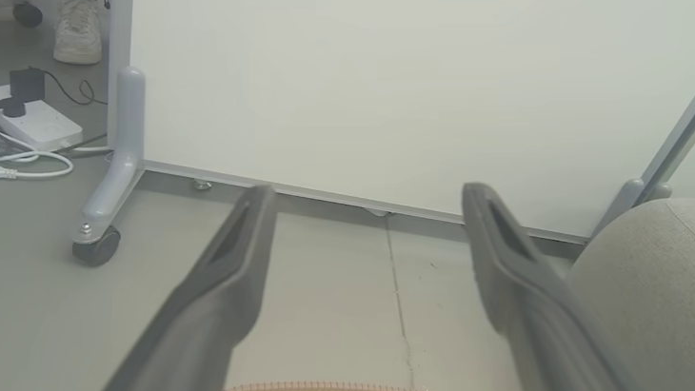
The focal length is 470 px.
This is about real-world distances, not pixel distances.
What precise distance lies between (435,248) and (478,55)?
0.409 meters

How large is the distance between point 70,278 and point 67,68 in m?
0.770

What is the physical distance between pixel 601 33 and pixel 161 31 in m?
0.700

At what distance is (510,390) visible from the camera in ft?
2.343

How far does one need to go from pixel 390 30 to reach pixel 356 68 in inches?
3.21

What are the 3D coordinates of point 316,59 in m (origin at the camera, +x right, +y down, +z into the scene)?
(-0.048, -0.217, 0.727)

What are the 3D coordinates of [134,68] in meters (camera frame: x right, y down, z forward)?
(-0.329, -0.197, 0.725)

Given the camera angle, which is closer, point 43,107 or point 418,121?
point 418,121

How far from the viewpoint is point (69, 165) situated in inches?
34.91

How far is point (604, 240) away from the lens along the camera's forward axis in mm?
672

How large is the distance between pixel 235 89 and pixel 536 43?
498mm

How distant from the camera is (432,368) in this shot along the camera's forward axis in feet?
2.340

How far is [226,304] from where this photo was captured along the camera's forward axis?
0.082m

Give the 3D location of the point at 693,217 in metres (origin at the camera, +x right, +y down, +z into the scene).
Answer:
(0.452, 0.030, 0.571)

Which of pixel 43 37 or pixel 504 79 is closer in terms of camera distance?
pixel 504 79

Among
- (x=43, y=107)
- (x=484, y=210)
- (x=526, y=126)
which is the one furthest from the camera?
(x=43, y=107)

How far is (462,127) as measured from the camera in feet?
2.673

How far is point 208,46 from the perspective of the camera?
70.8 centimetres

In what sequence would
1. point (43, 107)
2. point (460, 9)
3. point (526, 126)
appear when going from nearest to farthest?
point (460, 9), point (526, 126), point (43, 107)

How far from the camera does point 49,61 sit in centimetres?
123.4

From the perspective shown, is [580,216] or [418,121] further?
[580,216]

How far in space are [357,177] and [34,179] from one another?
1.874 ft

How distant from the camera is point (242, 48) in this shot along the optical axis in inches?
28.02
